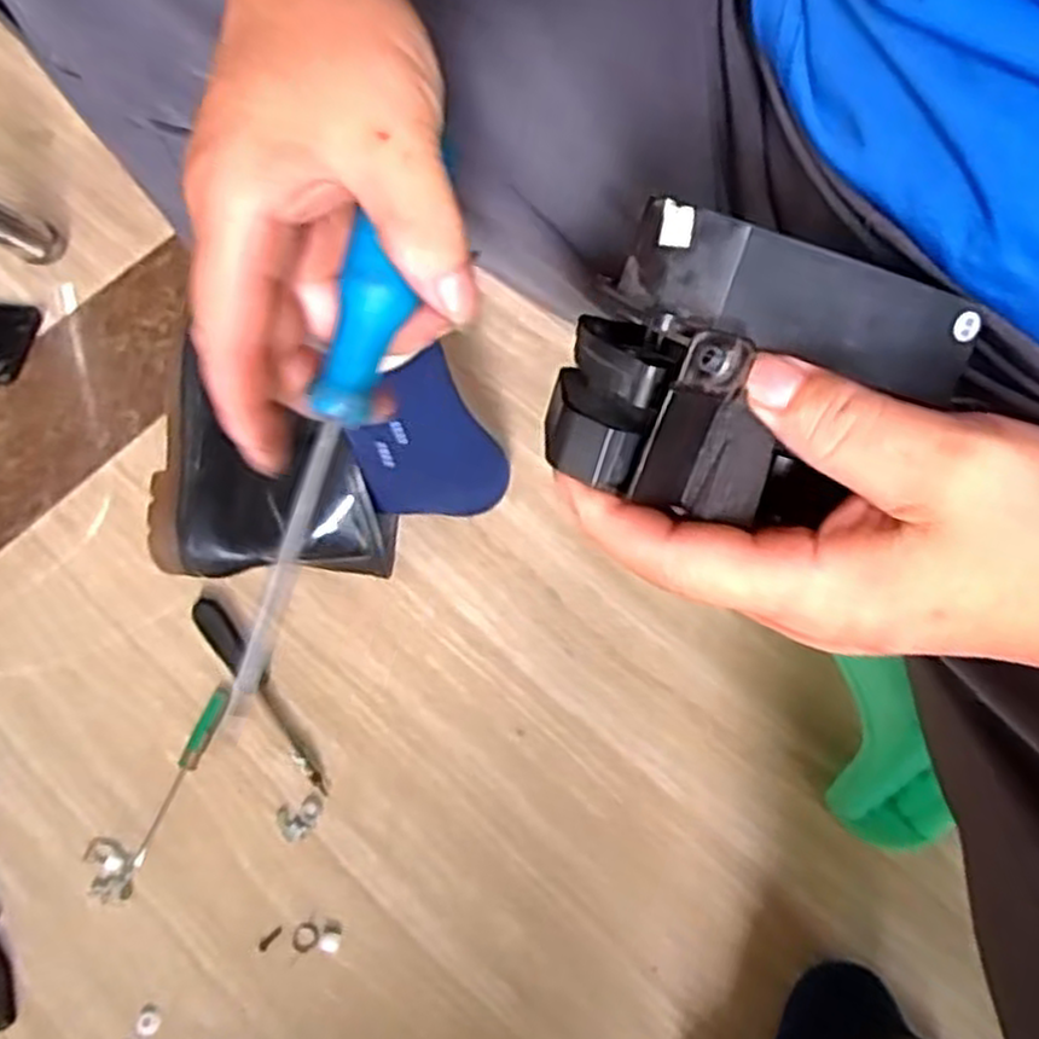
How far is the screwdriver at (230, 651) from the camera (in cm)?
62.6
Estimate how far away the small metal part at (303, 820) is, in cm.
60.1
